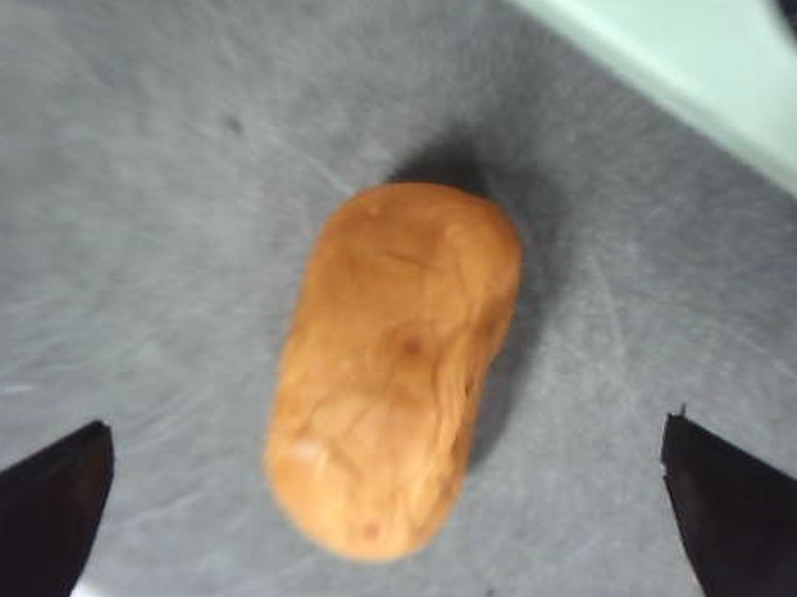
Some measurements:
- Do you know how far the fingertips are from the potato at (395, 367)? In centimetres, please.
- 4.1 cm
